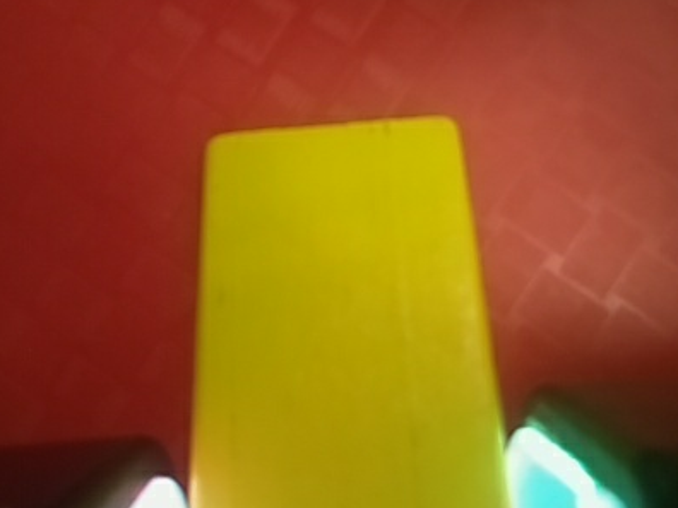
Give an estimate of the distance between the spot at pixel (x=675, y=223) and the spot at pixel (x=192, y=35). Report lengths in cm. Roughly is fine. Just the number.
6
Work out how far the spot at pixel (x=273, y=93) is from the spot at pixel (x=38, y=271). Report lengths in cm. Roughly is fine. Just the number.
4
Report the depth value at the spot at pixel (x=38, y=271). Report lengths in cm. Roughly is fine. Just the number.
7
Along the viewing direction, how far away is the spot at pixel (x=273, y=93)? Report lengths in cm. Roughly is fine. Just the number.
7
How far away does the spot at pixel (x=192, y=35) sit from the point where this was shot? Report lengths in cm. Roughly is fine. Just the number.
7
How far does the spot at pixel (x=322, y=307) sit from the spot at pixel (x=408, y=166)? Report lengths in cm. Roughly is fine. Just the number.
2
